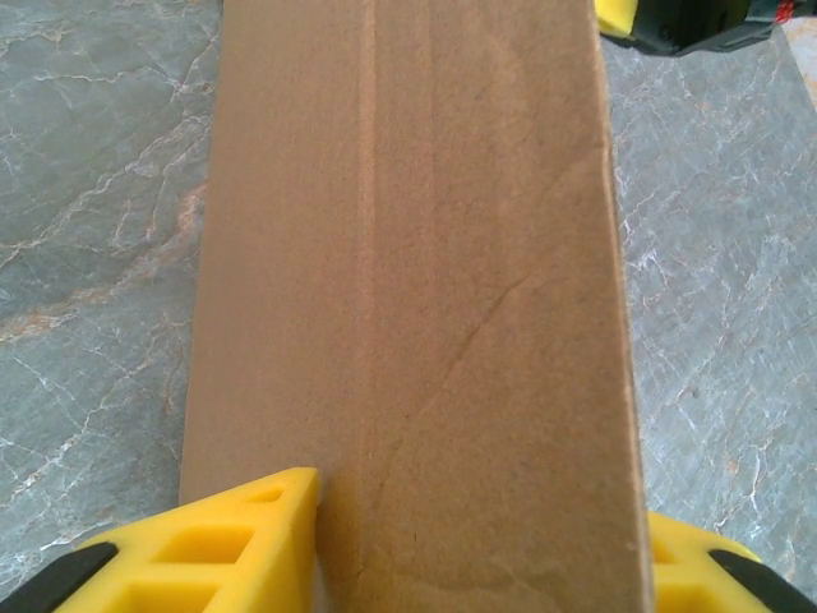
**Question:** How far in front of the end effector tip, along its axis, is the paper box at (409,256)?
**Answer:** roughly 16 mm

